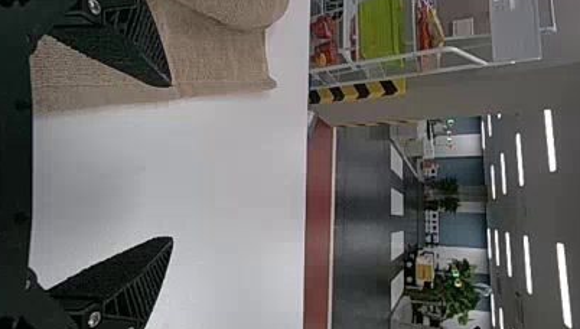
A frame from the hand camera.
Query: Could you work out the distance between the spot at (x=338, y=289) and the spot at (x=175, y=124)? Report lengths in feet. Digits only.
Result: 10.8
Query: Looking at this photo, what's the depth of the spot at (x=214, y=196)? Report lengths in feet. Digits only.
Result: 1.1
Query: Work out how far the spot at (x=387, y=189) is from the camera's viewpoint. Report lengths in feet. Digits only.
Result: 20.0
